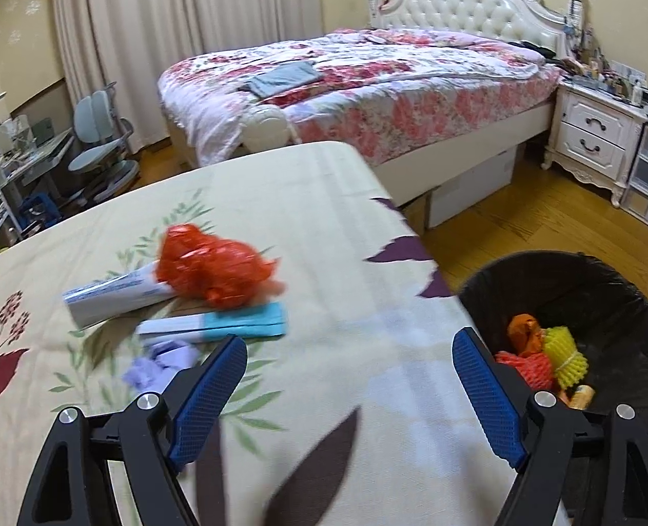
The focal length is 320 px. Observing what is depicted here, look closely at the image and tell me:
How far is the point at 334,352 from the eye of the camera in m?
0.16

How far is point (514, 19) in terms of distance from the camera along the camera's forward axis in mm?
1270

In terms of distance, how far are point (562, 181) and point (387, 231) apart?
5.651ft

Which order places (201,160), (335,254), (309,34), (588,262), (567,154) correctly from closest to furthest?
(335,254) → (588,262) → (201,160) → (567,154) → (309,34)

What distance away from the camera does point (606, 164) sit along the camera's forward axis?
106.5 centimetres

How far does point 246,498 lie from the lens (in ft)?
0.36

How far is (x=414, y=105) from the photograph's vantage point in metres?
0.71

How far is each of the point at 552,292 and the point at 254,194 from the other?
34.6 centimetres

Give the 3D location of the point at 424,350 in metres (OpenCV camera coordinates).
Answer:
(0.054, 0.048, 0.159)

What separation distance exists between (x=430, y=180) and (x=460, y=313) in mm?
851

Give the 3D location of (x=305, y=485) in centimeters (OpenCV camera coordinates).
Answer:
(-1.0, 9.8, 11.4)

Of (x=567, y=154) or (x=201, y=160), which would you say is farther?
(x=567, y=154)

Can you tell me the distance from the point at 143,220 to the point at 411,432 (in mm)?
308

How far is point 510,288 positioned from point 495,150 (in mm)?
1047

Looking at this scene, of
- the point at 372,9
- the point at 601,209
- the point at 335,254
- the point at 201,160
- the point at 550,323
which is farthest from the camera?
the point at 372,9

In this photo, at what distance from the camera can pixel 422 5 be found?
1.75 meters

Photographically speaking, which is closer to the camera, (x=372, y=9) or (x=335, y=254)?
(x=335, y=254)

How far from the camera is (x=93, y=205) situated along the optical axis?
5.843 feet

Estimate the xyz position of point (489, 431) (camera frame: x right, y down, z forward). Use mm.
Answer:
(47, 50, 73)

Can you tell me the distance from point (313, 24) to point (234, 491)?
11.234 feet

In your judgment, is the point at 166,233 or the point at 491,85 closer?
the point at 166,233

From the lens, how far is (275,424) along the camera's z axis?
0.449ft

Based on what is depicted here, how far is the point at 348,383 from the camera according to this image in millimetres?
150
